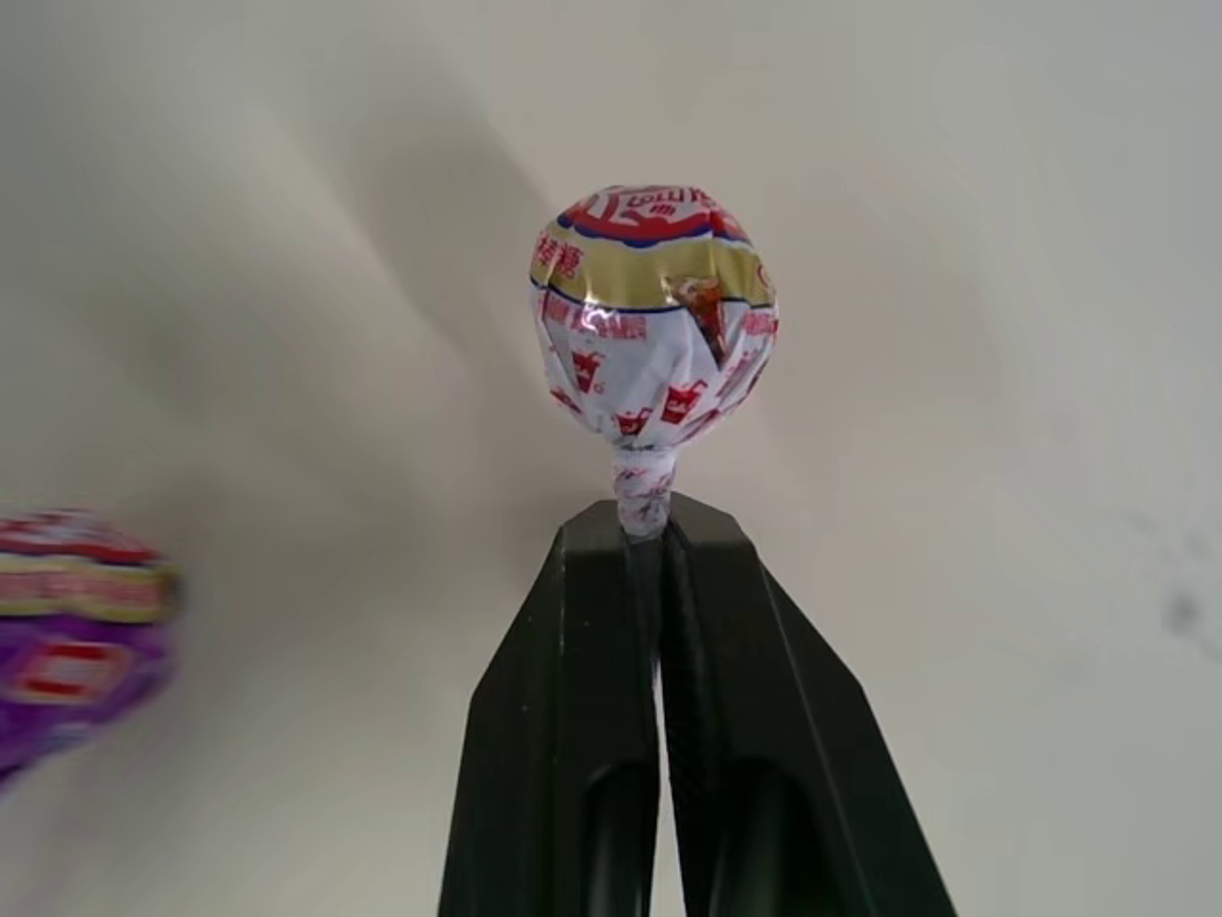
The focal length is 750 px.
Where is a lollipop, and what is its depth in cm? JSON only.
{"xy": [655, 339], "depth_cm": 7.2}
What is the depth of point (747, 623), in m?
0.069
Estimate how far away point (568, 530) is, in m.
0.085
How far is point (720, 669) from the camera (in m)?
0.065
